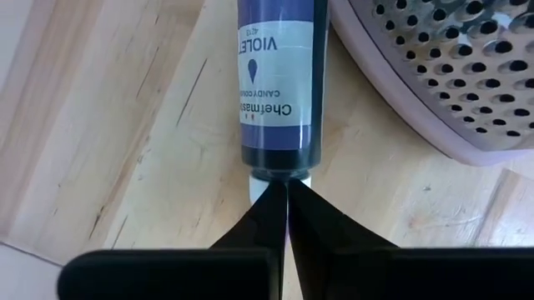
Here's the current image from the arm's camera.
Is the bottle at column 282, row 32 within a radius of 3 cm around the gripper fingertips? no
